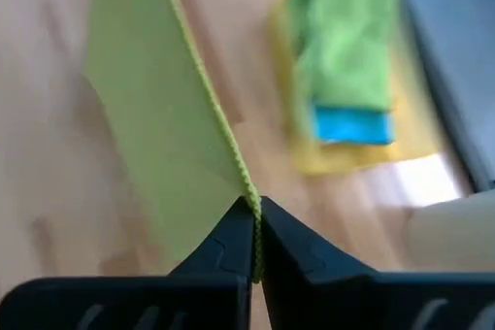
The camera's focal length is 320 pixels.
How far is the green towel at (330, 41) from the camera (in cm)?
44.4
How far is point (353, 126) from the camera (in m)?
0.409
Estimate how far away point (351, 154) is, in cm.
44.1
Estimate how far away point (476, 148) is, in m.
0.504
